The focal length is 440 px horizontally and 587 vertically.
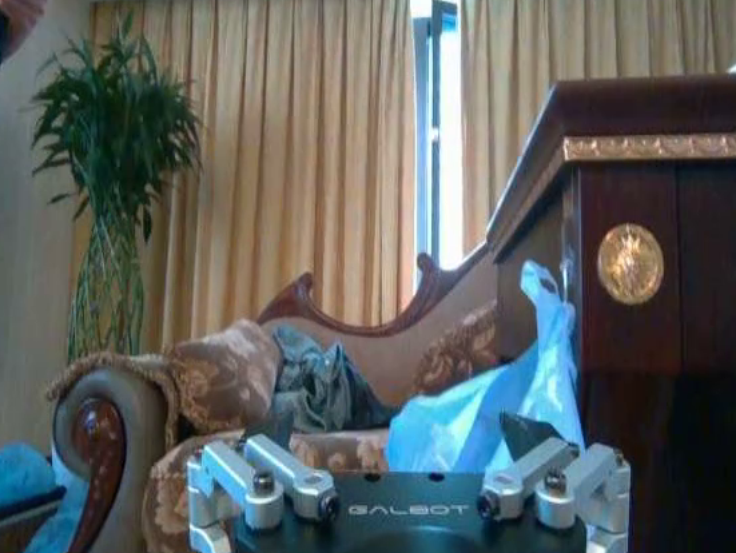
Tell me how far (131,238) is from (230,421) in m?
1.241

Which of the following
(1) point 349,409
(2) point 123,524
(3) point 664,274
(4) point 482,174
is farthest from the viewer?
(4) point 482,174

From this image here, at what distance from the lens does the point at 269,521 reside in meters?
0.132

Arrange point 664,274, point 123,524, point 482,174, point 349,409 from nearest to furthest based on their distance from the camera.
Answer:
point 664,274
point 123,524
point 349,409
point 482,174

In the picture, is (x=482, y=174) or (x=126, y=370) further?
(x=482, y=174)

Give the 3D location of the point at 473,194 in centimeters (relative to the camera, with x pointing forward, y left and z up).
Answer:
(258.7, -63.0, 36.6)

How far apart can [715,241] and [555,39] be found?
2686mm

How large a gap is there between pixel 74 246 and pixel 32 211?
12.44 inches

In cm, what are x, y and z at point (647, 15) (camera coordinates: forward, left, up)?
(255.8, -165.8, 116.2)

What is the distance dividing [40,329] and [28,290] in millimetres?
192

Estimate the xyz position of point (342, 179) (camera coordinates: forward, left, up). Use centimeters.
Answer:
(269.9, 15.5, 44.8)

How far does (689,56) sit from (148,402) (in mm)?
3053

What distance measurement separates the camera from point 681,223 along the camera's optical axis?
31.2cm

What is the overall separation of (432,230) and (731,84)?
2.355 metres

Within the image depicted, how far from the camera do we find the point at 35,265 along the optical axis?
249.2 centimetres

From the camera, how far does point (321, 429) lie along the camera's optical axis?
151.7 centimetres

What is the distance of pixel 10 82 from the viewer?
231.7cm

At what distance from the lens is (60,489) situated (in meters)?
1.628

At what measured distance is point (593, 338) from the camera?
31.3cm

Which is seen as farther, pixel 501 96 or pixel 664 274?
pixel 501 96

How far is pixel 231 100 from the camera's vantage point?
2828 millimetres

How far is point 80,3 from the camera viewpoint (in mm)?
2810

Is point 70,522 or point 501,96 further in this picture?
point 501,96
